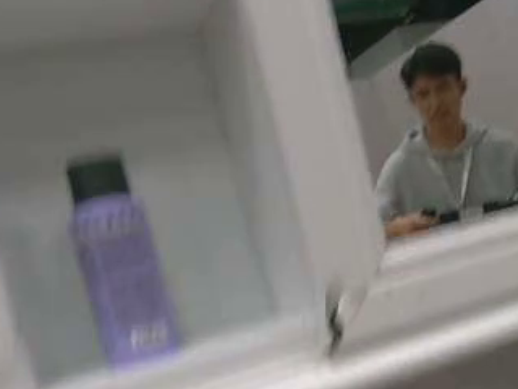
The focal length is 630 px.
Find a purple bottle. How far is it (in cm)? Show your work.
Position in the image: (110, 230)
Endpoints: (80, 269), (155, 248)
Size in pixels = sqrt((155 - 80)^2 + (269 - 248)^2) = 78 px
True size ≈ 4.5 cm
Distance from the camera = focal length * true size / size in pixels = 630 * 4.5 / 78 = 36.3 cm
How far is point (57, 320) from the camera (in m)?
0.389
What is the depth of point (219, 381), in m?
0.360
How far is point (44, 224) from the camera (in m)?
0.398
